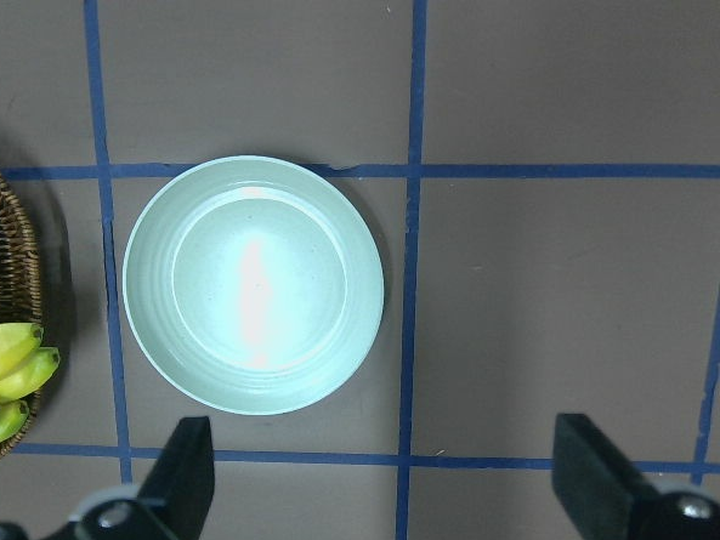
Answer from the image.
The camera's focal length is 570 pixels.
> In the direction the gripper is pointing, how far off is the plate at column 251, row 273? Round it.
28 centimeters forward.
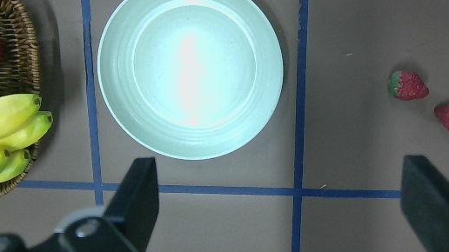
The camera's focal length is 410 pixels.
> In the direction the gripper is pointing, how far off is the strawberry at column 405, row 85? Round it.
26 centimeters forward.
